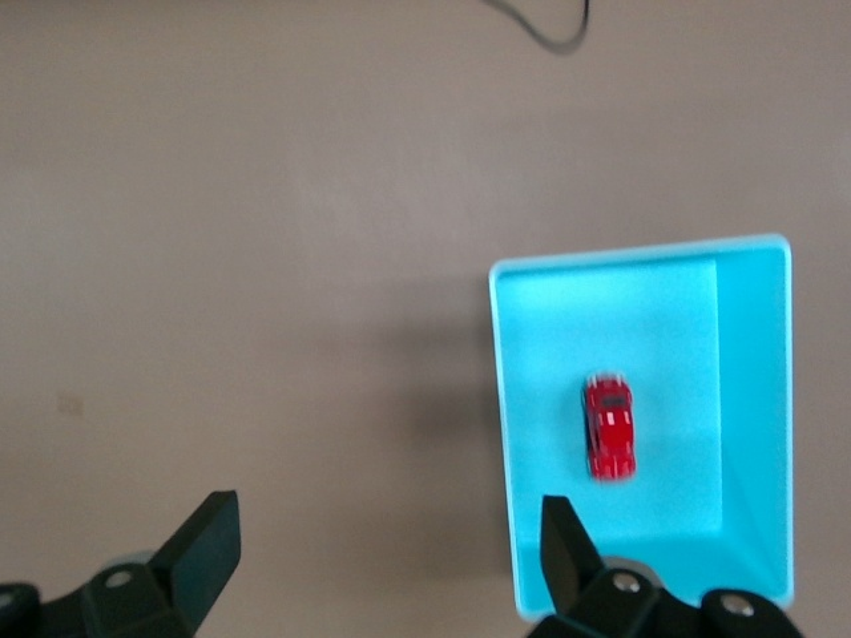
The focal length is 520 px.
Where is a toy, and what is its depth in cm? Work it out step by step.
Location: (607, 398)
Edge pixels: (605, 375), (613, 478)
Size in the image = √((613 − 605)² + (478 − 375)²) = 103 px
Real size ≈ 10.2 cm
Distance = focal length × real size ÷ size in the image = 520 × 10.2 ÷ 103 = 51.5 cm
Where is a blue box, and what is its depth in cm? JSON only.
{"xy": [684, 318], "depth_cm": 51.4}
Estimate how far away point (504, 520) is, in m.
0.55
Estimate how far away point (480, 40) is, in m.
0.49
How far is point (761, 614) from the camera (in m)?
0.09
